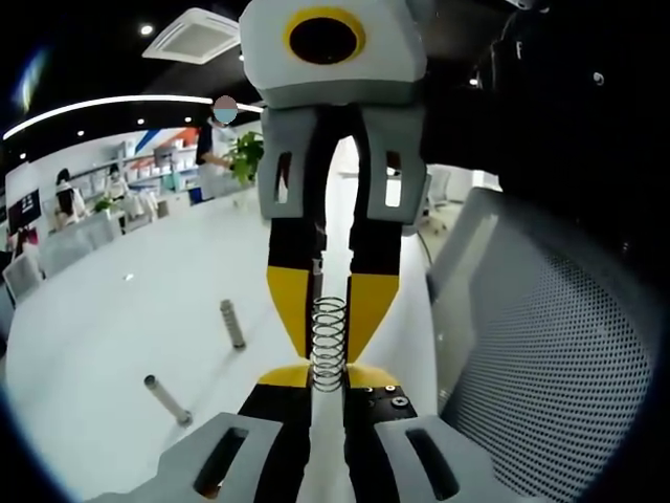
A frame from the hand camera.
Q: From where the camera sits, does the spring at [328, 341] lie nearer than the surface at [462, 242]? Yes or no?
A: Yes
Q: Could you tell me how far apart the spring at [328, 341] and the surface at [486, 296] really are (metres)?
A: Approx. 0.196 m
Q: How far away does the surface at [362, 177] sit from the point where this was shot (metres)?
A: Approx. 0.095 m
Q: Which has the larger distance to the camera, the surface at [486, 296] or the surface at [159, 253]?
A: The surface at [159, 253]
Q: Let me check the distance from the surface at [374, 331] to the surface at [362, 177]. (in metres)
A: Approx. 0.069 m
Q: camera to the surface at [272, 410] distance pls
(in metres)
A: Approx. 0.061 m
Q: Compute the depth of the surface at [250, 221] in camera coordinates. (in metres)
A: Approx. 0.676 m
